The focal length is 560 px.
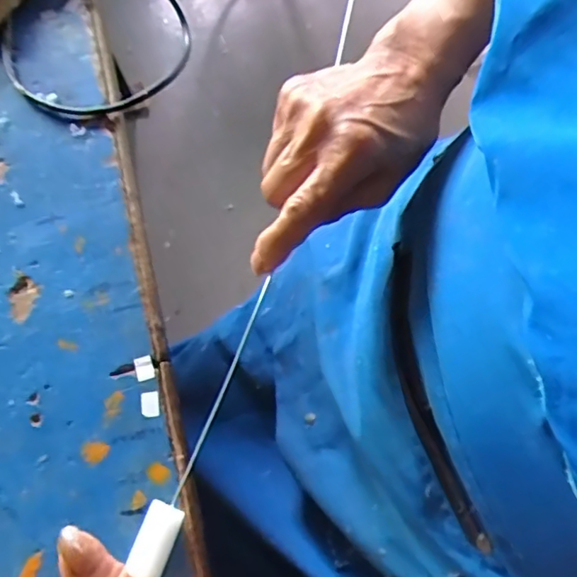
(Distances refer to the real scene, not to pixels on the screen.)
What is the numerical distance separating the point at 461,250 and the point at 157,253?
94.5cm

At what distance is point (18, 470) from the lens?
0.267 metres

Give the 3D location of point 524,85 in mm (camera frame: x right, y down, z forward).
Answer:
(82, -71, 195)

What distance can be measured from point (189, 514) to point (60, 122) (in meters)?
0.240

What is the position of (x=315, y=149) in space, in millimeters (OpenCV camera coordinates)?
(13, -65, 264)

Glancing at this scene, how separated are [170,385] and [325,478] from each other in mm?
130

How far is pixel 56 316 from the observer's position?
0.974ft

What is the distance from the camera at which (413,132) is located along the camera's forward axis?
10.71 inches

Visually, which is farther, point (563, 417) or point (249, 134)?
point (249, 134)

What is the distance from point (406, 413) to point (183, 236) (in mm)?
886

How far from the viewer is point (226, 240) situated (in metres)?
1.109

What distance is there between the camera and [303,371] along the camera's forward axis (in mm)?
392

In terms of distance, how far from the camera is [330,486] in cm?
34.6

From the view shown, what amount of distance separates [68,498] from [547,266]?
0.746 feet

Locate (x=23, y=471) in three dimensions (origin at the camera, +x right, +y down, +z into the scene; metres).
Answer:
(-0.124, 0.086, 0.266)

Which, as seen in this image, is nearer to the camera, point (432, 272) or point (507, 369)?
point (507, 369)

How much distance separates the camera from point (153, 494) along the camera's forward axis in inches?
10.17

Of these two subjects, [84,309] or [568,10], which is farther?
[84,309]

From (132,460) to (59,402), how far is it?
0.157 feet

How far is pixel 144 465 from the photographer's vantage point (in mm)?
264

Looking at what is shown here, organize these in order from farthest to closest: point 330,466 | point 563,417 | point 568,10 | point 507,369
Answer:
point 330,466
point 507,369
point 568,10
point 563,417

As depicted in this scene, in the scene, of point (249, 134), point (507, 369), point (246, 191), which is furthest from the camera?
point (249, 134)

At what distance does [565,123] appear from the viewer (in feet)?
0.573
